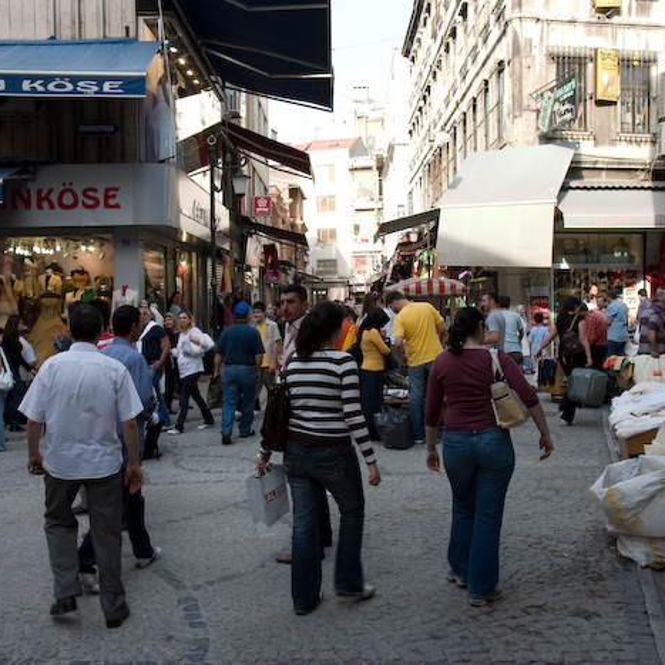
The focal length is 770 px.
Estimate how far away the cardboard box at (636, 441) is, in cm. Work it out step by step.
Endpoints: (620, 445), (657, 432)
Actual span ≈ 37.0 cm
Span in pixels = √((657 − 620)² + (445 − 432)²) = 39 px
Depth = focal length × actual span / span in pixels = 770 × 37.0 / 39 = 730.5 cm
